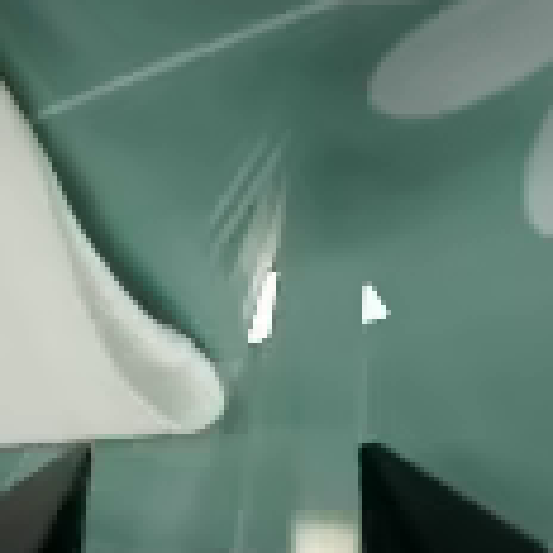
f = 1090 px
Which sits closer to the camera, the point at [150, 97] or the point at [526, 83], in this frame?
the point at [526, 83]

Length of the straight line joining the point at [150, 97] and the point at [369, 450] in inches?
2.9 inches

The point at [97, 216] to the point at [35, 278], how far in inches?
1.0 inches

